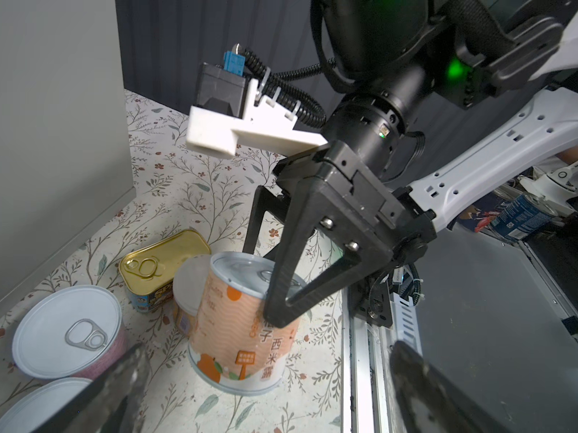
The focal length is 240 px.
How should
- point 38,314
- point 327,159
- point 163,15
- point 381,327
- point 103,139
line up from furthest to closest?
point 163,15, point 381,327, point 103,139, point 38,314, point 327,159

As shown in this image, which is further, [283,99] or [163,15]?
[163,15]

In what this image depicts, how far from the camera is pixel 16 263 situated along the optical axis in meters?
0.22

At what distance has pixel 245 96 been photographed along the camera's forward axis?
0.15 metres

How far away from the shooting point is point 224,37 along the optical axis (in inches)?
21.51

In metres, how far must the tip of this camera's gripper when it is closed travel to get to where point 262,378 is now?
0.07

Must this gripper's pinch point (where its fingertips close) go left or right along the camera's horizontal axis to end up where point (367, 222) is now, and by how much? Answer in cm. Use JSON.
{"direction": "right", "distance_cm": 5.1}

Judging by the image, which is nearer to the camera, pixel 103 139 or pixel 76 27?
pixel 76 27

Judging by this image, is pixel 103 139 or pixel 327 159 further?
pixel 103 139

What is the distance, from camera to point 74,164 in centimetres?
24.4

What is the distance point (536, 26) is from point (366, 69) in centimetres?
10.4

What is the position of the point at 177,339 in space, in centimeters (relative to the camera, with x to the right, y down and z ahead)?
(-13.1, 13.4, 27.4)

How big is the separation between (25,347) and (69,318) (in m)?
0.03

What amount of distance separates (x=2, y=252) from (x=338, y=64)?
12.87 inches

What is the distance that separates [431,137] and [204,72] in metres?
0.62

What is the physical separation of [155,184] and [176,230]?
0.341 ft

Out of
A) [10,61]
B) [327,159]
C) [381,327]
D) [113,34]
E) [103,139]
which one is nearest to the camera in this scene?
[327,159]

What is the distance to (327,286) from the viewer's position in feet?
0.48

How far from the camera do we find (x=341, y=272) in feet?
0.48

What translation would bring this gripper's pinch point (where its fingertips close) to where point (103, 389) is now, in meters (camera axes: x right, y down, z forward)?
(-0.044, -0.004, -0.028)

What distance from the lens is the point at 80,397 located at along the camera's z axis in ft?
0.20

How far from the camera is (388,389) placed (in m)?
0.33

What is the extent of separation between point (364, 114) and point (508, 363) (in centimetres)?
50.0

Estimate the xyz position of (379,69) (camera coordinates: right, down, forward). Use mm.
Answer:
(56, -86, 158)

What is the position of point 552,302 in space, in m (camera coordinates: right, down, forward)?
(0.593, 0.182, 0.607)

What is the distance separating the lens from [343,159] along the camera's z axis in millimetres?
140

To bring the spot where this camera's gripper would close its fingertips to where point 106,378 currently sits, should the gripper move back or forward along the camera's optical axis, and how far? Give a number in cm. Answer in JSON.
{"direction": "back", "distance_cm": 2.5}
